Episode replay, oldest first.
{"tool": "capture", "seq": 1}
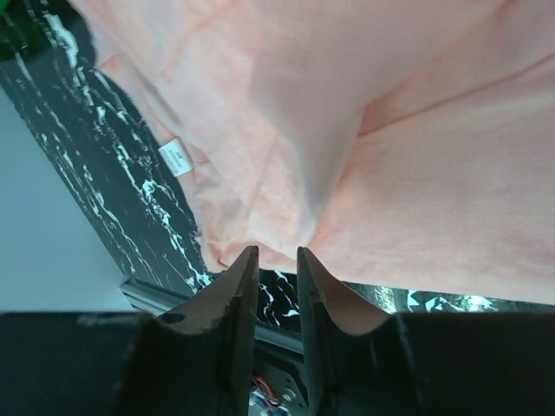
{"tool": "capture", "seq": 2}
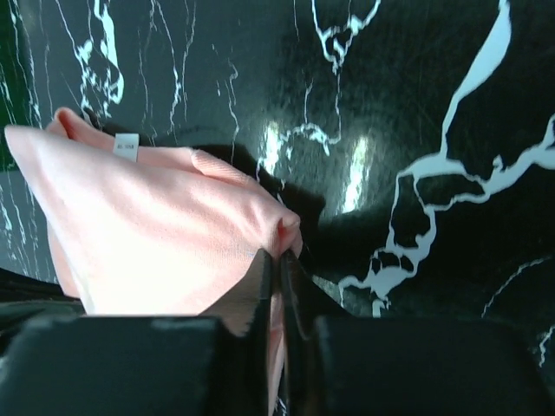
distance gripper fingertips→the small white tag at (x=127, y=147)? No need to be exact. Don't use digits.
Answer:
Twelve centimetres
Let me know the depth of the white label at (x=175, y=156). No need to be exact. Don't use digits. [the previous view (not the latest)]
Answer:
Twenty-six centimetres
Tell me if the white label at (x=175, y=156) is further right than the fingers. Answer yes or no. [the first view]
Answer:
No
